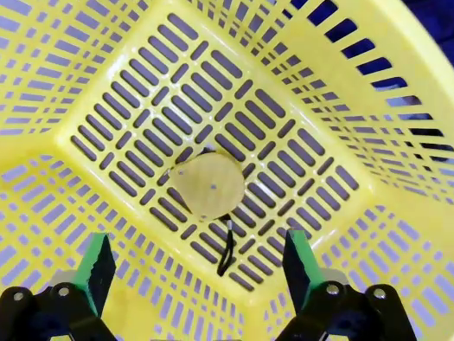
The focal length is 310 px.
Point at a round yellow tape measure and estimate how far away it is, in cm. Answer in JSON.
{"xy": [207, 183], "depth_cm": 27.2}
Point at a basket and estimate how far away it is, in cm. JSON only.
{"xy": [21, 80], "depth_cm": 19.4}
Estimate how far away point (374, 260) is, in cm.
22.2
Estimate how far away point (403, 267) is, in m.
0.191
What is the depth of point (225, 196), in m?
0.272
